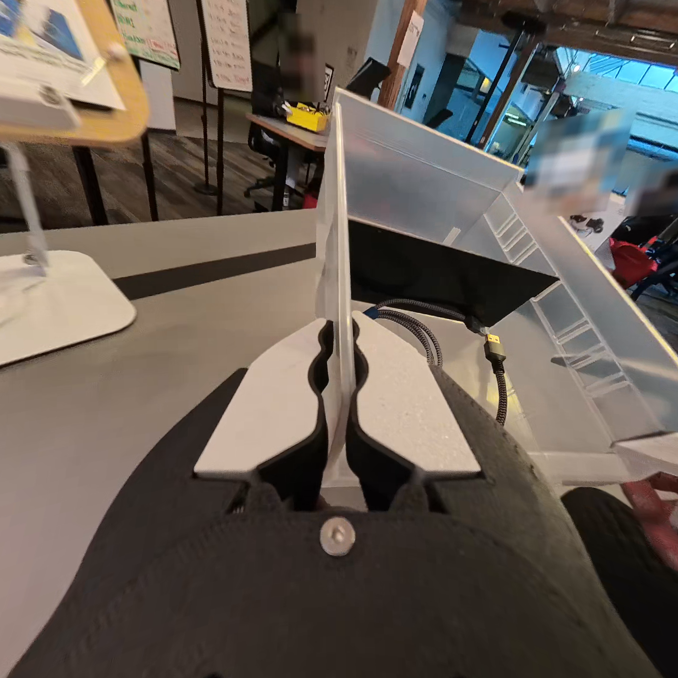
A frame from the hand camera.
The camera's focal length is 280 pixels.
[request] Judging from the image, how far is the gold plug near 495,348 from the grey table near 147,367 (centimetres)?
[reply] About 31.0 centimetres
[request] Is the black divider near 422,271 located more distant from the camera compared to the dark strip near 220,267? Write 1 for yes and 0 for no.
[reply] 0
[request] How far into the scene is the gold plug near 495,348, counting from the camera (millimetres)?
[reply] About 243 millimetres
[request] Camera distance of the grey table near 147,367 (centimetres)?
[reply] About 25.9 centimetres
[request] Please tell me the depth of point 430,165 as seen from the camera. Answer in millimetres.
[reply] About 288 millimetres
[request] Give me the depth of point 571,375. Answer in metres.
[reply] About 0.214 metres
